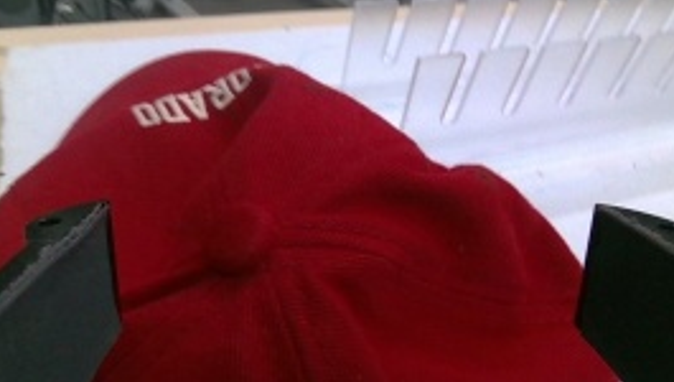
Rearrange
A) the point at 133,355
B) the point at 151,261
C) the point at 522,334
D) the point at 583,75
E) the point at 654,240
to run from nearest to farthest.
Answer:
the point at 654,240
the point at 133,355
the point at 151,261
the point at 522,334
the point at 583,75

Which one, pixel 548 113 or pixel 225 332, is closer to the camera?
pixel 225 332

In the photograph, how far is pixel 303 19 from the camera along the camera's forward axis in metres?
0.48

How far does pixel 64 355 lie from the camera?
0.07 m

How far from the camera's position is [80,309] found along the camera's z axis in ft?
0.25

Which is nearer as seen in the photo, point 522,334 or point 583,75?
point 522,334

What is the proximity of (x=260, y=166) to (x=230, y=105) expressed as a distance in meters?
0.04

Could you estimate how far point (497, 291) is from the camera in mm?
157

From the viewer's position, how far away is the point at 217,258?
0.12m

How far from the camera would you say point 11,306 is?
0.192ft

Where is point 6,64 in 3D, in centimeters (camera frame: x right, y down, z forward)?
(-20.5, -7.8, 32.6)

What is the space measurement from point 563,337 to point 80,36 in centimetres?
38.4

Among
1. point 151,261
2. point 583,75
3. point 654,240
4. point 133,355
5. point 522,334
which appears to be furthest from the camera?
point 583,75

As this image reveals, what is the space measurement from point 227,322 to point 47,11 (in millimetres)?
1490

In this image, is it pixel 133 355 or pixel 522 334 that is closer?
pixel 133 355

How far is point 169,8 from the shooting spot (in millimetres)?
1779

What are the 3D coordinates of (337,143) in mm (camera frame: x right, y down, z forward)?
(0, -12, 143)

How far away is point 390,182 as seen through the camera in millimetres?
132

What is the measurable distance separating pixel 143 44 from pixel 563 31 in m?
0.28

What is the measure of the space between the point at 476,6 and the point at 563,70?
2.61 inches

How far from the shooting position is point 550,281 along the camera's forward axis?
17.3cm

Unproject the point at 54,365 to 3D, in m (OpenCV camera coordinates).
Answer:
(-0.037, 0.023, 0.069)
